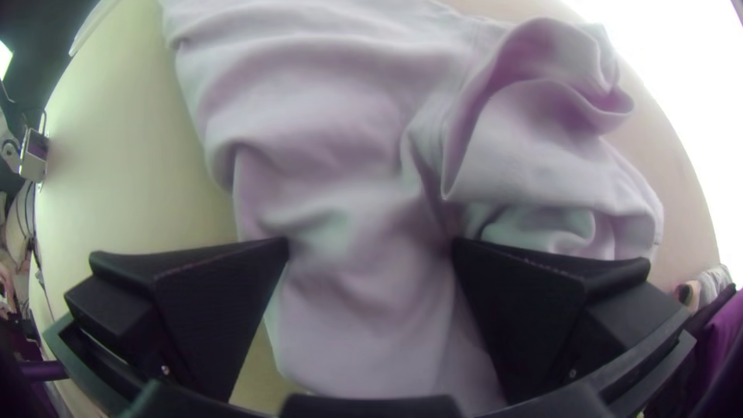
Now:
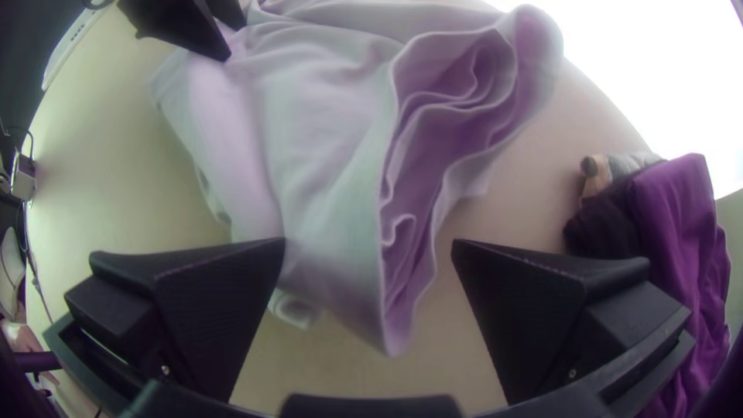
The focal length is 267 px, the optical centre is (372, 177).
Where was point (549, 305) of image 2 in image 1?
on the gripper
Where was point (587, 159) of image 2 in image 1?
[686, 288]
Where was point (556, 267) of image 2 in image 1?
on the gripper
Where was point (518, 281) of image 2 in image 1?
on the gripper
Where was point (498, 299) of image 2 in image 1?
on the gripper
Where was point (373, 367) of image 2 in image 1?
out of view
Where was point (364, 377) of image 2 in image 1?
out of view
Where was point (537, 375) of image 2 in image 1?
on the gripper
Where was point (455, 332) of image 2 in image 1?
out of view
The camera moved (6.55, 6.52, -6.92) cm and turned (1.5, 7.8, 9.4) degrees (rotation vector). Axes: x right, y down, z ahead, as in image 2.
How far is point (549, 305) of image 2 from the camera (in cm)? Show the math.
Same point in image 1: it moves with the camera, so can't triangulate
Depth by eye: about 4.8 cm
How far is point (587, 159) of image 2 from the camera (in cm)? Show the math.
Same point in image 1: (686, 288)
Lens distortion: too large to triangulate
Depth by eye: about 17.7 cm
